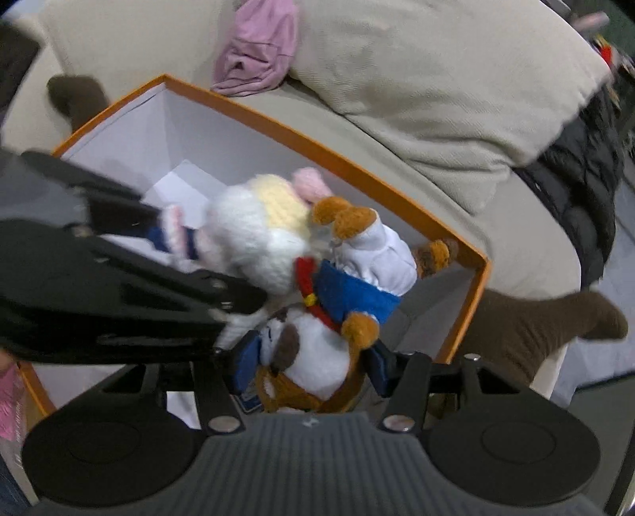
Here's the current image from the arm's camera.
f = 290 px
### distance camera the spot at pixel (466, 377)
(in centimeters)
7.3 centimeters

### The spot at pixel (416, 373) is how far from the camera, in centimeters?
8.1 centimeters

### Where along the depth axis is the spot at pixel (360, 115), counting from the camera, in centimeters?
33.4 centimeters

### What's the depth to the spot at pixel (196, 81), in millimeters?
371 millimeters

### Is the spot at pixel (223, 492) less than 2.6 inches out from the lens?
Yes

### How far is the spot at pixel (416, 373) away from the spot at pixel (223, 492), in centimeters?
6.4 centimeters

